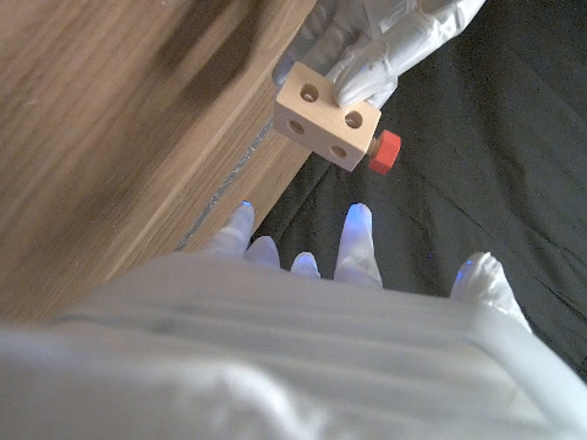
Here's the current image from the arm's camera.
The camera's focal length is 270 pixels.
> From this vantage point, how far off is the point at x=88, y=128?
Around 19.5 cm.
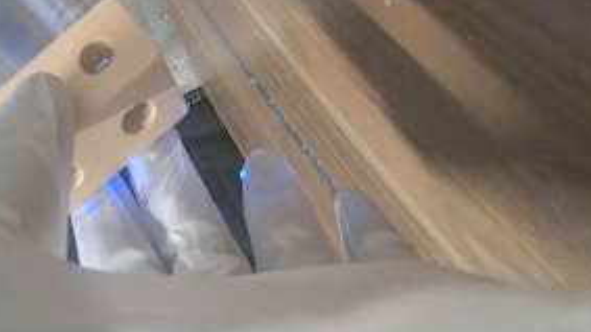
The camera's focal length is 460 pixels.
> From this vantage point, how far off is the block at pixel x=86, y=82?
Around 13.4 cm.
